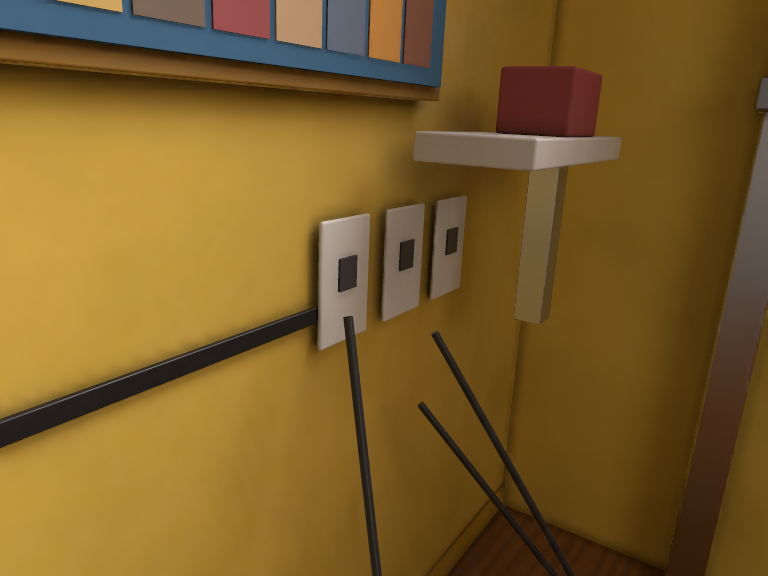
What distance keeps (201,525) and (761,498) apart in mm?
1580

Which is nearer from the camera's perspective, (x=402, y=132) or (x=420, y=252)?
(x=402, y=132)

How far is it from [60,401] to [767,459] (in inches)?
70.12

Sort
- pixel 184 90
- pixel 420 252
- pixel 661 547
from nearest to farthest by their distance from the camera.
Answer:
pixel 184 90, pixel 420 252, pixel 661 547

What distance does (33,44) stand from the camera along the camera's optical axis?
54.2 cm

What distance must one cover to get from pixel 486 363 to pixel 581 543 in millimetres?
752

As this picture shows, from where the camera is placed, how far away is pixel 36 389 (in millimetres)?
656

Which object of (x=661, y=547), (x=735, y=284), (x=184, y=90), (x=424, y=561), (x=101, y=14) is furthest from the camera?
(x=661, y=547)

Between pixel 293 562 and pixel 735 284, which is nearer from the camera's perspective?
pixel 293 562

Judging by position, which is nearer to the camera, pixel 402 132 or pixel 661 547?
pixel 402 132

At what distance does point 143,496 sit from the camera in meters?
0.808

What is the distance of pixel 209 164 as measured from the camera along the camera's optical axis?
794mm

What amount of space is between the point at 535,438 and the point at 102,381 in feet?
5.369

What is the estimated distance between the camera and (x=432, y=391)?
1514 millimetres

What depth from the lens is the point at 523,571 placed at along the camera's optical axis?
1860 mm

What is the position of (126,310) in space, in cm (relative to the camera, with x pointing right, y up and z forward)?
(-31.8, -2.8, 73.2)

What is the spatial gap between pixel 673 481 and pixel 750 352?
0.528 metres

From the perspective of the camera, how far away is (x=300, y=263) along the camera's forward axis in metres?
0.989

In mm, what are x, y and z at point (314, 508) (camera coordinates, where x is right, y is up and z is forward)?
(-136, -433, 1164)

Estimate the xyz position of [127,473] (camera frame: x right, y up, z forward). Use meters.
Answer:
(-0.337, -0.244, 0.779)

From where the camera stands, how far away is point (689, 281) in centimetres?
167.5

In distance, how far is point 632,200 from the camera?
1.714m

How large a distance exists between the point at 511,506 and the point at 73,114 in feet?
6.510
